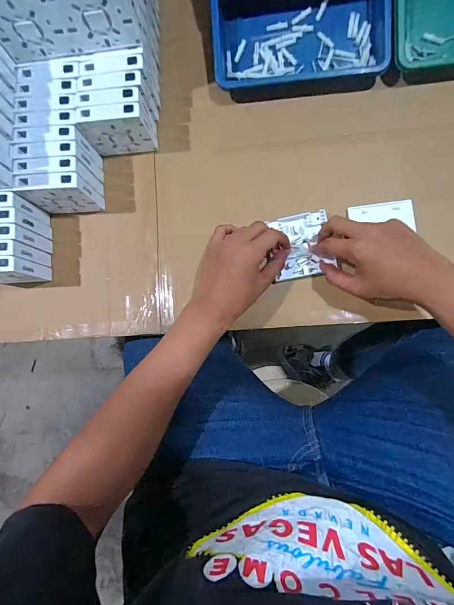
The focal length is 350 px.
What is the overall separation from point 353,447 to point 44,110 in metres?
0.582

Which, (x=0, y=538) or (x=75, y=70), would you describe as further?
(x=75, y=70)

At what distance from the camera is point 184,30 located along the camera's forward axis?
0.537 meters

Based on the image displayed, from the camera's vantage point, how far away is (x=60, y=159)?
0.449 metres

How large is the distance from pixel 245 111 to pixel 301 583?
0.555 metres

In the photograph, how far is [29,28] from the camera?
42.2cm

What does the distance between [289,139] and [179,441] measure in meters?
0.450

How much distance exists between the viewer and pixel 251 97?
52.4cm

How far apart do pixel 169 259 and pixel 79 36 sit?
0.299 m

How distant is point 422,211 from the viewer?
478 millimetres

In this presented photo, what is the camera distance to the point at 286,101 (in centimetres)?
50.5

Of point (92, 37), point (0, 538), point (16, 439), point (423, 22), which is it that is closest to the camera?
point (0, 538)

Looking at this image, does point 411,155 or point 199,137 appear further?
point 199,137

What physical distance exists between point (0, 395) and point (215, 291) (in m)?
1.238

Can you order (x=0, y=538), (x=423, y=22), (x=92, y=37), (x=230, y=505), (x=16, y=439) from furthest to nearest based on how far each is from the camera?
(x=16, y=439)
(x=423, y=22)
(x=92, y=37)
(x=230, y=505)
(x=0, y=538)

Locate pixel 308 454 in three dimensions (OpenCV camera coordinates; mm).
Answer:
(95, 179, 409)

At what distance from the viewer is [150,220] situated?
52.4 cm

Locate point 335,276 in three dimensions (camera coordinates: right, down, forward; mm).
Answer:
(136, -33, 436)

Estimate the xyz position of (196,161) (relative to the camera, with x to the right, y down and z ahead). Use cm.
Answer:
(-4.6, -21.4, 52.8)

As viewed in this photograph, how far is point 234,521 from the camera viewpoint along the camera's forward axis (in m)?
0.335

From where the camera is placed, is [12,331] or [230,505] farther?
[12,331]

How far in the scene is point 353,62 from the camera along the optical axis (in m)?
0.495

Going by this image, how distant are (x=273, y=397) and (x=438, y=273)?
0.252 metres
